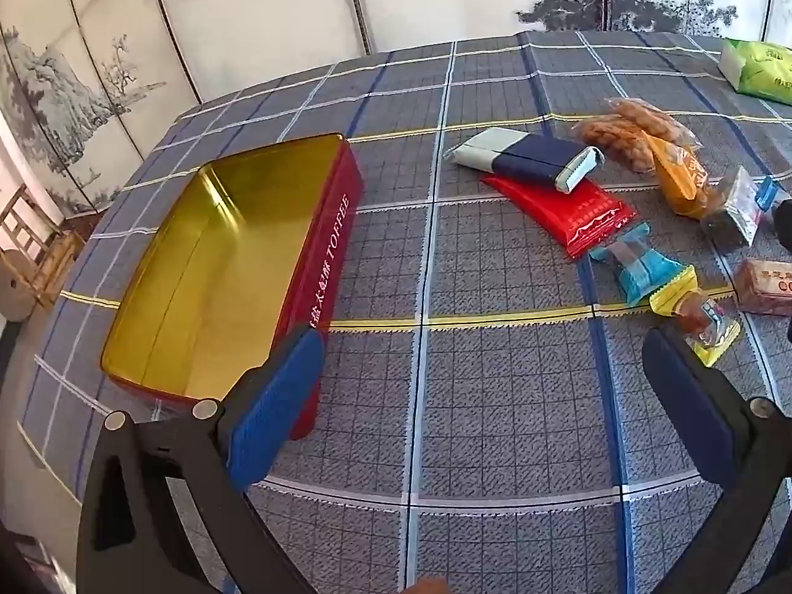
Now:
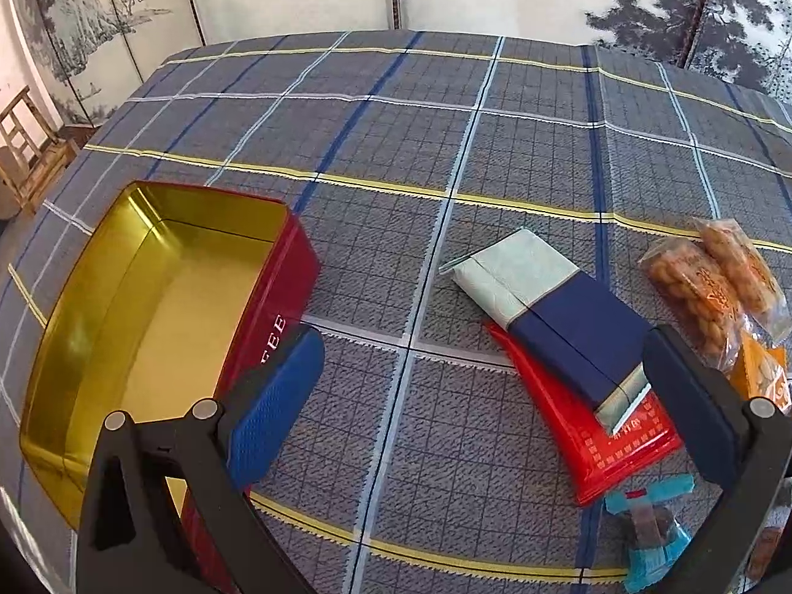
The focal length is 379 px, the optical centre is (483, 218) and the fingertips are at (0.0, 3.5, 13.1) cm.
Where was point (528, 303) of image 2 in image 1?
[501, 150]
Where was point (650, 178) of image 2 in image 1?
[576, 94]
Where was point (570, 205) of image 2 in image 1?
[522, 117]
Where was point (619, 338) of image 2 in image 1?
[560, 150]
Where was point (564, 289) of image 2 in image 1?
[522, 140]
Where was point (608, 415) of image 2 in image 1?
[563, 182]
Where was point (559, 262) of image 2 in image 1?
[517, 133]
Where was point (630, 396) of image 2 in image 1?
[573, 168]
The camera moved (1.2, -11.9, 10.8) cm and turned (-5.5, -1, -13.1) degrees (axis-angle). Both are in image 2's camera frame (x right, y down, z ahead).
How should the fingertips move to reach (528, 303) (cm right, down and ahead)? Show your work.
In image 1: (501, 150)
Lens distortion: small
Corrected for the turn = (501, 150) rotated by (5.5, 1, 13.1) degrees = (528, 119)
Shift in y = 119 − 303 = -184 px
Pixels from centre = 119 − 218 = -99 px
Depth = (focal length × move down − pixels from centre × move ahead) / shift = (379 × (-11.9) − (-99) × 10.8) / (-184) = (-4510.1 − (-1069.2)) / (-184) = -3440.9 / (-184) = 18.7 cm
Right of the camera = (x − centre x) × depth / focal length = (528 − 483) × 18.7 / 379 = 2.2 cm
Down from the camera = (y − centre y) × depth / focal length = (303 − 218) × 18.7 / 379 = 4.2 cm
Offset = (right, down, depth) − fingertips = (2.2, 4.2, 18.7) − (0.0, 3.5, 13.1) = (2.2, 0.7, 5.6) cm
If I closed now, would that point be between the fingertips? no
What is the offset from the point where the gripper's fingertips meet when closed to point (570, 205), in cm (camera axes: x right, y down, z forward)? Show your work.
In image 1: (522, 117)
Lens distortion: small
Corrected for the turn = (522, 117) rotated by (5.5, 1, 13.1) degrees = (557, 90)
Shift in y = 90 − 205 = -115 px
Pixels from centre = 90 − 218 = -128 px
Depth = (focal length × move down − pixels from centre × move ahead) / shift = (379 × (-11.9) − (-128) × 10.8) / (-115) = (-4510.1 − (-1382.4)) / (-115) = -3127.7 / (-115) = 27.2 cm
Right of the camera ≈ 6.4 cm
Down from the camera ≈ -0.9 cm
Offset = (right, down, depth) − fingertips = (6.4, -0.9, 27.2) − (0.0, 3.5, 13.1) = (6.4, -4.4, 14.1) cm
If I closed now, would that point be between the fingertips? no
